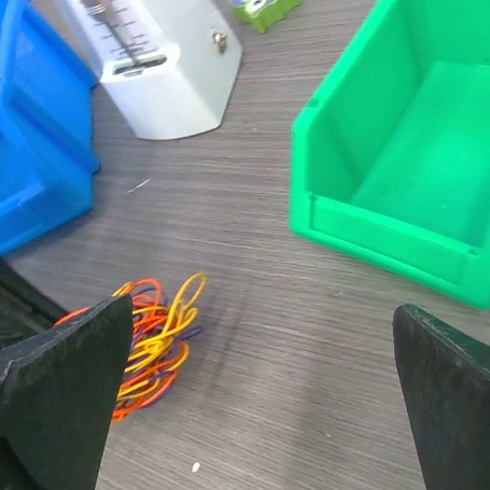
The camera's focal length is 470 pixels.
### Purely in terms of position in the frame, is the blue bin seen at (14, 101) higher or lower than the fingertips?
The blue bin seen at (14, 101) is higher in the frame.

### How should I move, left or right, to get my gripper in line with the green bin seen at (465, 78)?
Right, no doubt.

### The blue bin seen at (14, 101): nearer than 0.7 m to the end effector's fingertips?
Yep.

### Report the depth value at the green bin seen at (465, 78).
Approximately 0.315 m.

